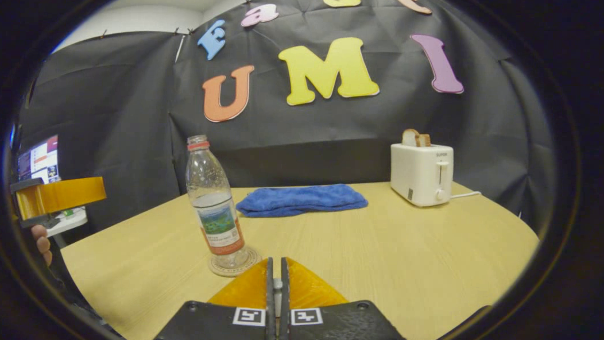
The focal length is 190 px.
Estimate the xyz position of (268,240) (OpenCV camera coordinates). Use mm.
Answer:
(-61, 153, 338)

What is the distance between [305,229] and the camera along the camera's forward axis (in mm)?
380

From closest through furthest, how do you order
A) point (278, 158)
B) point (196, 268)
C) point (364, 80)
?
point (196, 268) → point (364, 80) → point (278, 158)

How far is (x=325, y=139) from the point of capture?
0.72m

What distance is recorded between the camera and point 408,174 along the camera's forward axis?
1.546 feet

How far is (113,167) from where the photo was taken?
26.84 inches

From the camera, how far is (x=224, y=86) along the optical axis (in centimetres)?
82.6

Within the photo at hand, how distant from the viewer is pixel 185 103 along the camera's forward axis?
846 mm

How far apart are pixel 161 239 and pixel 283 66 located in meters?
0.86

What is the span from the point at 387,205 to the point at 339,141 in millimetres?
346

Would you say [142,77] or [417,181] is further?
[142,77]

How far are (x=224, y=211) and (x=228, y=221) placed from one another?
0.02 m

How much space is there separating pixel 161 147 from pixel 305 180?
0.79 meters

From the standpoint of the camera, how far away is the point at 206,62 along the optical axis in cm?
81.8

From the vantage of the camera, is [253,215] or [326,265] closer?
[326,265]

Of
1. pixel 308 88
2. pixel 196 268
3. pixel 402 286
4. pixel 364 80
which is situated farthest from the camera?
pixel 308 88

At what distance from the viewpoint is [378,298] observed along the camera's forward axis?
0.16 m

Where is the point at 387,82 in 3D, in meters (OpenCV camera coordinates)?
(0.332, -0.375, 0.593)

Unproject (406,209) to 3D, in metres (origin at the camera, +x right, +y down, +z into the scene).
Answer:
(0.273, 0.103, 0.425)

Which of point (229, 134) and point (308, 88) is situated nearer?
point (308, 88)

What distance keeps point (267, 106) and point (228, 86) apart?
0.883ft

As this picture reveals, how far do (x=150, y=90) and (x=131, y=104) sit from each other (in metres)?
0.16

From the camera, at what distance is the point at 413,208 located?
0.42 m
